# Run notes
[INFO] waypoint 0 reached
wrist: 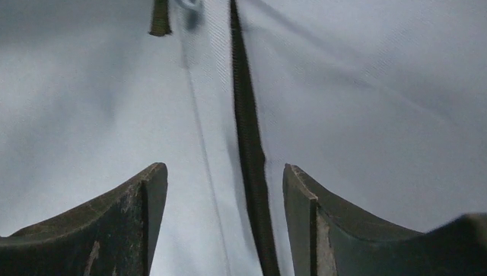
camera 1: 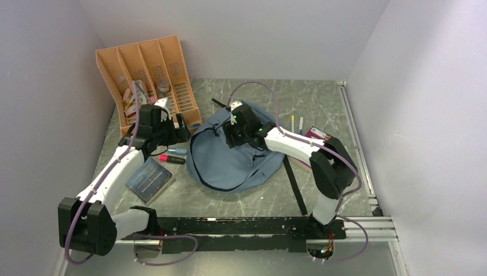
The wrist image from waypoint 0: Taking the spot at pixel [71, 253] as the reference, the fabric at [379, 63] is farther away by 10.8 centimetres.
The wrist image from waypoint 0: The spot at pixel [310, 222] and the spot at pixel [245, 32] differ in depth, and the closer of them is the spot at pixel [310, 222].
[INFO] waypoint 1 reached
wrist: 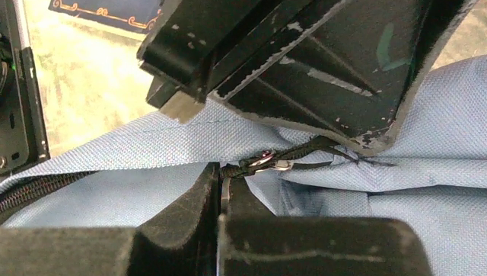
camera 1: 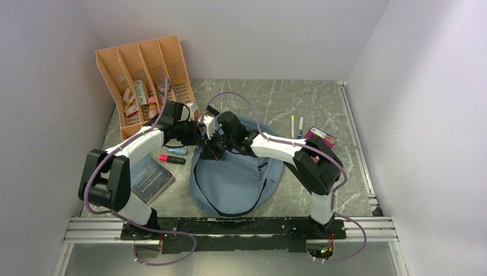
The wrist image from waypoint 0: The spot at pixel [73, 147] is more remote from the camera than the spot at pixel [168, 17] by 3.5 centimetres.
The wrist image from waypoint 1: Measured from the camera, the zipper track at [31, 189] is 14.8 centimetres away.
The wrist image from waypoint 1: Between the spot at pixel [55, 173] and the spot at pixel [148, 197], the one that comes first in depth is the spot at pixel [55, 173].
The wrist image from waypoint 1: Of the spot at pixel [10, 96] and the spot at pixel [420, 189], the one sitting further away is the spot at pixel [10, 96].
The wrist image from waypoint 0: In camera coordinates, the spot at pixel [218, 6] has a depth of 15.6 centimetres.
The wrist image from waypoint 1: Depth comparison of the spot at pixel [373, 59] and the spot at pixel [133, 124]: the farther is the spot at pixel [133, 124].
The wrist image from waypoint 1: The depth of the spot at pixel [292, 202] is 16.5 centimetres.
